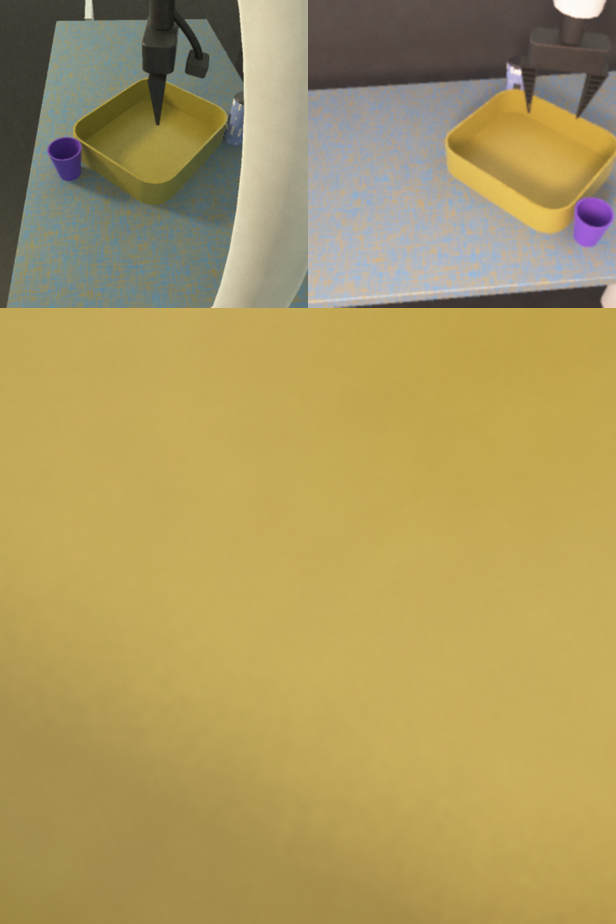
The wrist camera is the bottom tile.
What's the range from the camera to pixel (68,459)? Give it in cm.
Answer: I'd estimate 25 centimetres.
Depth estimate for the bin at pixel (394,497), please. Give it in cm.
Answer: I'd say 24 centimetres.
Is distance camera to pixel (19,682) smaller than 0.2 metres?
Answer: no
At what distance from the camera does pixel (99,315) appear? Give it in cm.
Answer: It's 24 centimetres away.
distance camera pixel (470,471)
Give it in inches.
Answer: That's 9 inches.
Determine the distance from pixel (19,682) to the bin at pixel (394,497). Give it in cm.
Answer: My estimate is 8 centimetres.
